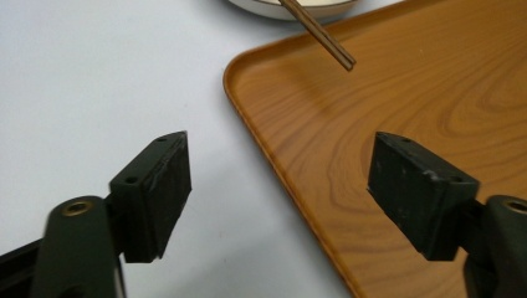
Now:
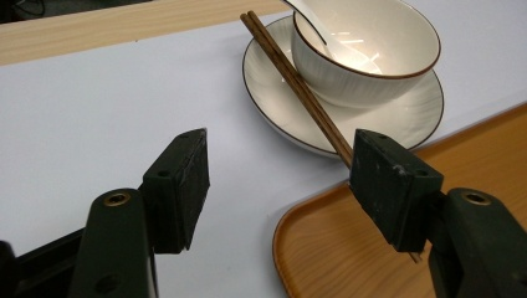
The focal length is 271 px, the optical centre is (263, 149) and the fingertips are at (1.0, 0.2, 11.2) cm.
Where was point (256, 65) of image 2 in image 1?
out of view
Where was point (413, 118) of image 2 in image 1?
out of view
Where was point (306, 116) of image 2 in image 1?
out of view
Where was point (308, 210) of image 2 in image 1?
[258, 61]
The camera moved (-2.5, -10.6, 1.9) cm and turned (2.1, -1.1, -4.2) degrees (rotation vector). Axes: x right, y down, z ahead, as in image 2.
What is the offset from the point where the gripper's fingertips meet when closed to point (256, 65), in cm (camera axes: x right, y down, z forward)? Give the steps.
Match in image 1: out of view, so can't triangulate
Estimated depth ≈ 25.2 cm
Right of the camera = (x - centre x) × depth / focal length = (256 - 263) × 25.2 / 271 = -0.7 cm
Down from the camera = (y - centre y) × depth / focal length = (65 - 149) × 25.2 / 271 = -7.8 cm
Offset = (right, down, depth) - fingertips = (-0.7, -7.8, 25.2) - (1.0, 0.2, 11.2) = (-1.7, -8.0, 14.0) cm
Would the fingertips close on that exact spot? no
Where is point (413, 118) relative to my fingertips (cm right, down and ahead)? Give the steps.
Match in image 1: out of view, so can't triangulate
Estimated depth ≈ 23.8 cm
Right of the camera = (x - centre x) × depth / focal length = (413 - 263) × 23.8 / 271 = 13.2 cm
Down from the camera = (y - centre y) × depth / focal length = (118 - 149) × 23.8 / 271 = -2.7 cm
Offset = (right, down, depth) - fingertips = (13.2, -2.7, 23.8) - (1.0, 0.2, 11.2) = (12.2, -2.9, 12.6) cm
Would the fingertips close on that exact spot? no
